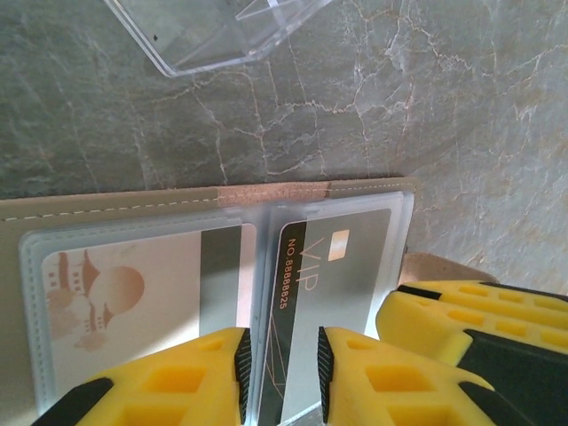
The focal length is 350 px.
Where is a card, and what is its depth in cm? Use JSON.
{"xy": [125, 301], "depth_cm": 8.6}
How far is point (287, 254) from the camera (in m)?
0.11
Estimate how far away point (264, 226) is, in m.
0.11
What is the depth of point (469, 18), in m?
0.15
